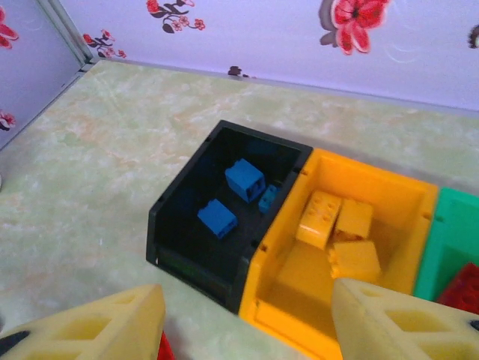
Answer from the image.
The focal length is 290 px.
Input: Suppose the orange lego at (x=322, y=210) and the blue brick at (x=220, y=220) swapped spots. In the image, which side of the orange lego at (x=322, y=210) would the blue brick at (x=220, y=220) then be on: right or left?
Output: right
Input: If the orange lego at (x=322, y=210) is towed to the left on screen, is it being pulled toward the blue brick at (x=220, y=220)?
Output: yes
